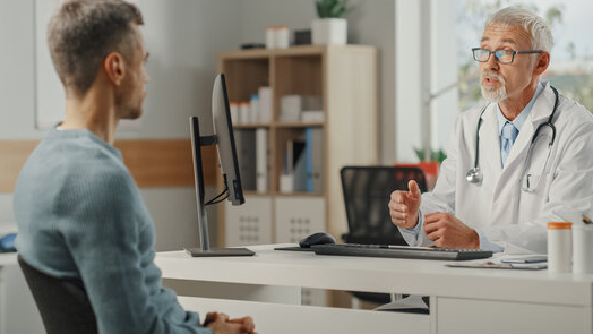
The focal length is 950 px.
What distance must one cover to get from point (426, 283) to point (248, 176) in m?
3.64

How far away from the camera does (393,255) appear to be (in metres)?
2.49

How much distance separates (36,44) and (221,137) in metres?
2.95

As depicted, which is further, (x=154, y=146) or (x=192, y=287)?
(x=154, y=146)

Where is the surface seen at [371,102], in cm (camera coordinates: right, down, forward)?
(44, -38, 557)

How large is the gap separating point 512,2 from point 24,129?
9.35 feet

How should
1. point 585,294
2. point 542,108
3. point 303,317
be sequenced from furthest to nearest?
point 542,108, point 303,317, point 585,294

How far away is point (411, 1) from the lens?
225 inches

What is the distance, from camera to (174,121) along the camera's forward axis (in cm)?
579

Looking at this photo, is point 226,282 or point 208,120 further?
point 208,120

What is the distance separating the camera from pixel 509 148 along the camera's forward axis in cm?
309

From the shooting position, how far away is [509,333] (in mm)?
2050

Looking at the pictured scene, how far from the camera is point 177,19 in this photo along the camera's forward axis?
19.1 feet

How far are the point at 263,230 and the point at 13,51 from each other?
172 cm

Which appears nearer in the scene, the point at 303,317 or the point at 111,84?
the point at 111,84

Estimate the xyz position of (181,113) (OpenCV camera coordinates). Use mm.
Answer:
(-703, -326, 5813)

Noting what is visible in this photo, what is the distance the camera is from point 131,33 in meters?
1.77

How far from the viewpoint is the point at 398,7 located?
5.58 metres

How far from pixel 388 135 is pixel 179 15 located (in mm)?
1480

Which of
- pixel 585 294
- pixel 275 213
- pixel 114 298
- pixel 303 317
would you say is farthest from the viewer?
pixel 275 213

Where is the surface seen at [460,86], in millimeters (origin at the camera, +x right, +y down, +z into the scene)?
(986, -484, 5729)

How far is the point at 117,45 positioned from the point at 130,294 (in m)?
0.47

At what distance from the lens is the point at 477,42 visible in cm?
567
